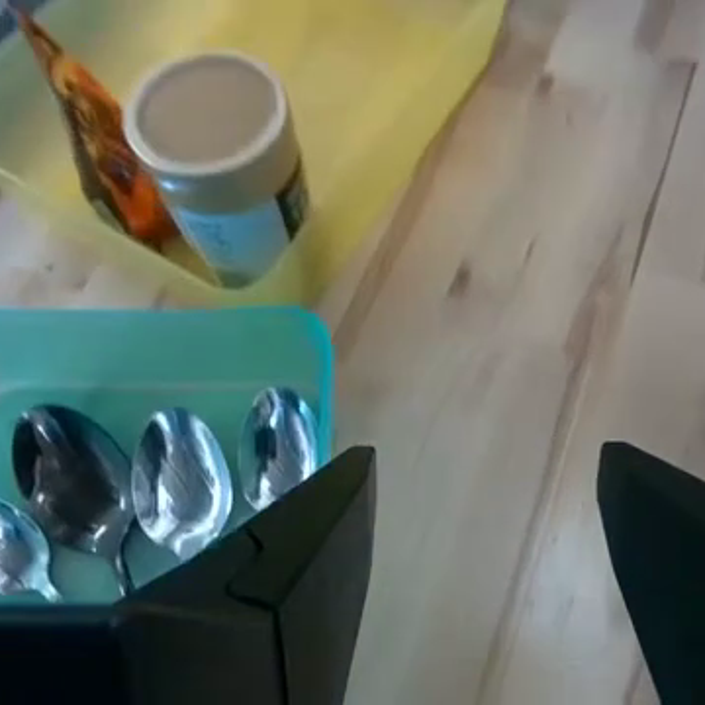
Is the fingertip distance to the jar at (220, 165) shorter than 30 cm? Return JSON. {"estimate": true}
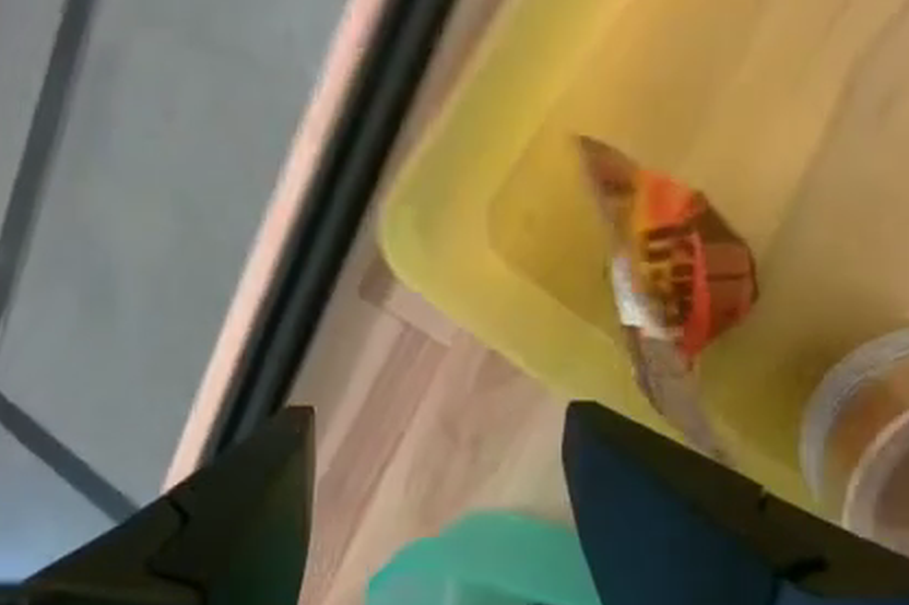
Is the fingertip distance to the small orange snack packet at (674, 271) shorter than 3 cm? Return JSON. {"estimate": false}
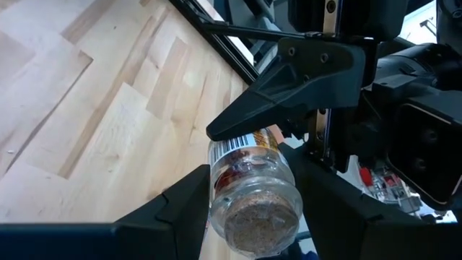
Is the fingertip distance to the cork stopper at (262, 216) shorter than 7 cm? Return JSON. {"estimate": true}
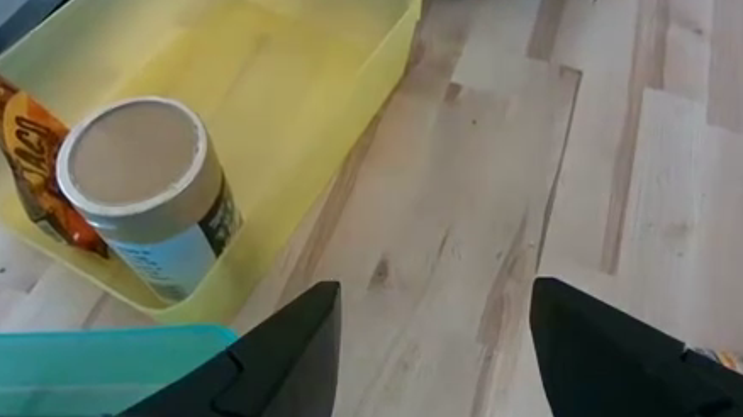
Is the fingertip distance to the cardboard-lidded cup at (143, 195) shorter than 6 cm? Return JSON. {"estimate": false}
